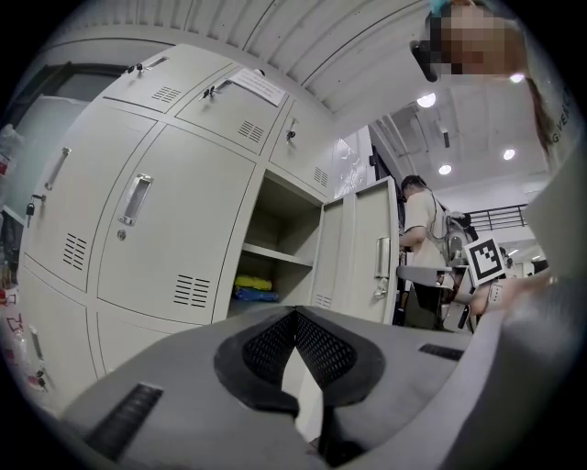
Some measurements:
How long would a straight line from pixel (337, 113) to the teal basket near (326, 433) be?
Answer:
Teal basket not found.
